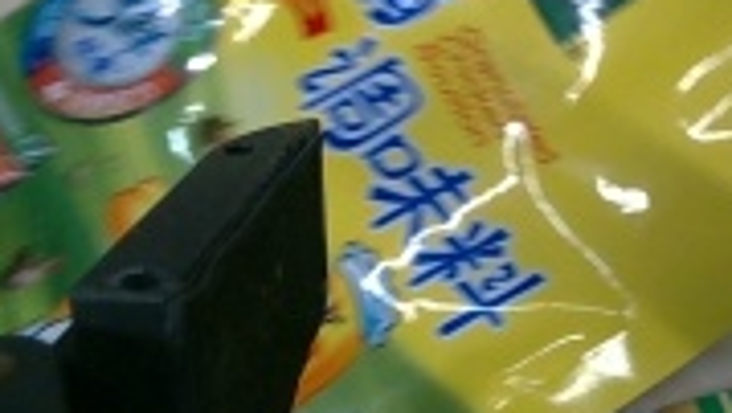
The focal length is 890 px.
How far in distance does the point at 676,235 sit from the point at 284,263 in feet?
0.273

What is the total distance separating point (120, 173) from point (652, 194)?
98 mm

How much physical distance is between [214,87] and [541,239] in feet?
0.226

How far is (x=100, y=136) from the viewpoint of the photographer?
0.595 feet

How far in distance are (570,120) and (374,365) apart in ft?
0.181

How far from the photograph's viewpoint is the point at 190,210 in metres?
0.082

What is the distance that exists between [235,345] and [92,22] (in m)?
0.130

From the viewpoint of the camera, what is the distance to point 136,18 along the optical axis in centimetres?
18.7

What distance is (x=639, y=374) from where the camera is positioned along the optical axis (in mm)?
144

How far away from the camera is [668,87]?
0.500 ft

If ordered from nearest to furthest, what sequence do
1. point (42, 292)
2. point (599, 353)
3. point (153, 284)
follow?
point (153, 284) < point (599, 353) < point (42, 292)

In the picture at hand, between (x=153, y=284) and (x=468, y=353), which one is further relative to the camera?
(x=468, y=353)

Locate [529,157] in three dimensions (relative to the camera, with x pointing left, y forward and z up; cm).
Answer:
(-3.0, 15.9, 0.9)

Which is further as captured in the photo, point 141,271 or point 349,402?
point 349,402

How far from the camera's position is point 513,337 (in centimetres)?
15.2

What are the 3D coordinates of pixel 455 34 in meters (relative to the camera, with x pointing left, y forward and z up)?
(-0.017, 0.163, 0.032)

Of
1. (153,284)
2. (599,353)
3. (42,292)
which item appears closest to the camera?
(153,284)

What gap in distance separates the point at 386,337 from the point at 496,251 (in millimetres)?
24

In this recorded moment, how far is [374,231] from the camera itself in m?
0.162

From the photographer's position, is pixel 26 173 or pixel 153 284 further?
pixel 26 173

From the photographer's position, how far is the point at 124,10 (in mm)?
189

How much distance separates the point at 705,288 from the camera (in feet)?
0.472

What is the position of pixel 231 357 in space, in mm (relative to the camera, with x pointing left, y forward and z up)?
(11, 79, -12)
